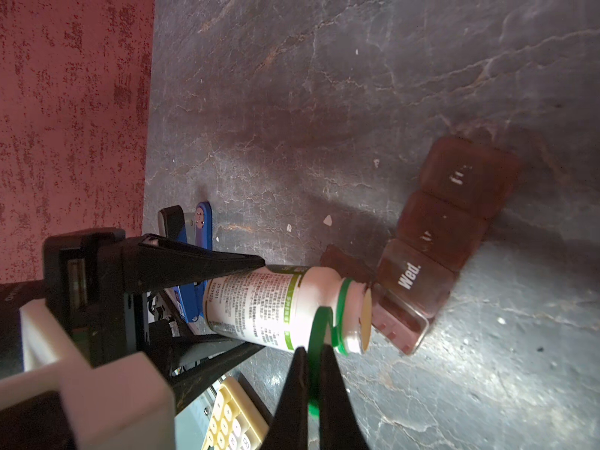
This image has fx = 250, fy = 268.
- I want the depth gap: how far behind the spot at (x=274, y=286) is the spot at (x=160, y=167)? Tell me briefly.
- 34 cm.
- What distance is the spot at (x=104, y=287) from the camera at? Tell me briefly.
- About 12 cm.
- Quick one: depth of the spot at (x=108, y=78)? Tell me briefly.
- The depth is 52 cm.
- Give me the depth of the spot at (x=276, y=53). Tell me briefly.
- That's 25 cm.
